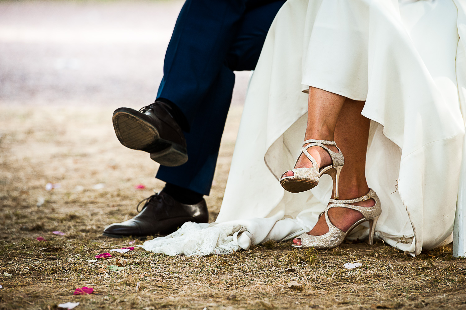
dist the gold glitter high heel sandal at 337,232 to the brown leather dress shoe at 159,217 = 45 cm
depth of the gold glitter high heel sandal at 337,232 = 136 cm
the brown leather dress shoe at 159,217 aperture needed = 10 cm
sensor-to-brown leather dress shoe at 159,217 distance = 155 cm
the gold glitter high heel sandal at 337,232 max extent = 21 cm
